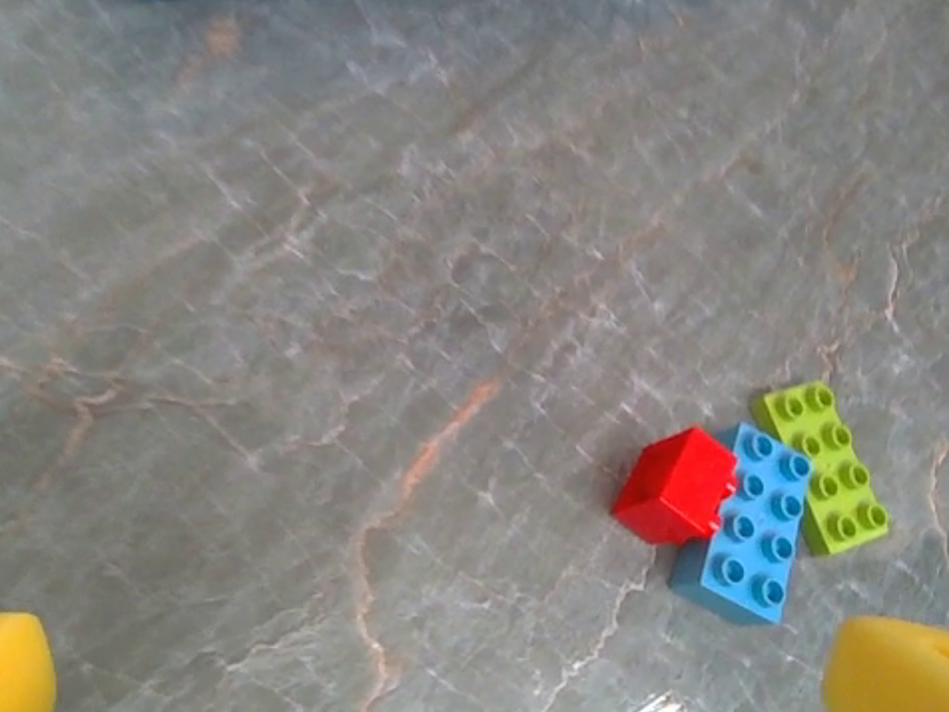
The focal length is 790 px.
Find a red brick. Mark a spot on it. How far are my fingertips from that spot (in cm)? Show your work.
Where the fingertips would meet: pixel (436, 653), depth ≈ 9.4 cm
Red brick: pixel (674, 485), depth ≈ 25.3 cm
Forward = object depth - fingertip depth = 25.3 - 9.4 = 15.9 cm
Right of the fingertips ≈ 7.9 cm
Down from the fingertips ≈ 0.5 cm
Distance = √(forward² + right² + down²) = √(15.9² + 7.9² + 0.5²) = 17.8 cm
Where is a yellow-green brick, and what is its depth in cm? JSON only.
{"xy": [822, 467], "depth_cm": 30.0}
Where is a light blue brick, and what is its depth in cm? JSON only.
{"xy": [752, 525], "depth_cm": 26.6}
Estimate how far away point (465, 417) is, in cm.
27.4
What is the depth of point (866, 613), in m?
0.302
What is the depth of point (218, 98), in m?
0.289
